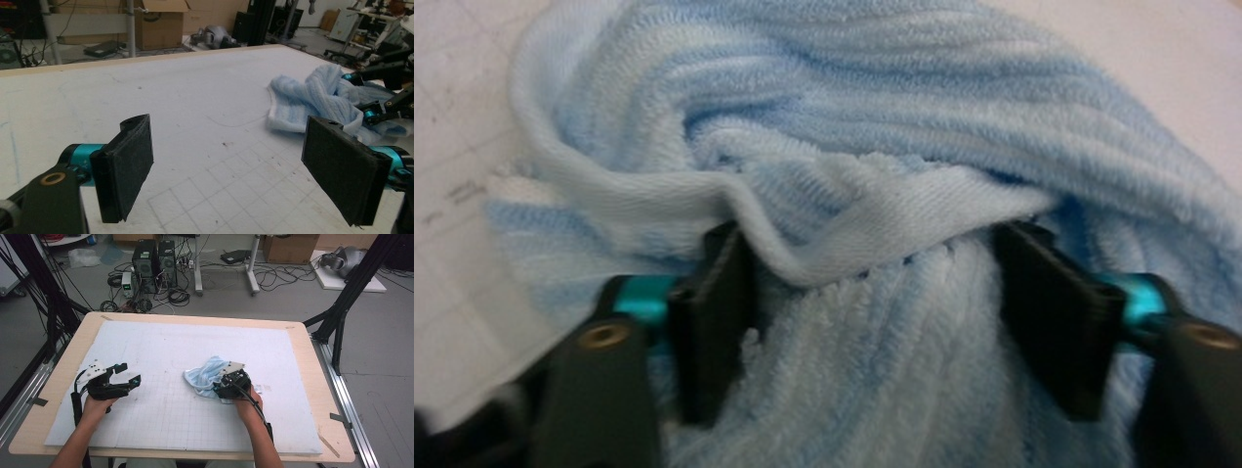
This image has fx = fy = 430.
Euclidean the towel @ [874, 147]–the surface at [608, 61]: 7.5 centimetres
straight-line distance the surface at [766, 276] to the surface at [498, 291]: 6.5 centimetres
the surface at [970, 365] distance from the surface at [839, 209]: 4.4 centimetres
the surface at [970, 365] vs the towel @ [874, 147] nearer camera: the surface at [970, 365]
the surface at [1190, 355] to the surface at [463, 346] dist: 13.8 centimetres
depth to the surface at [839, 209]: 9.8 centimetres
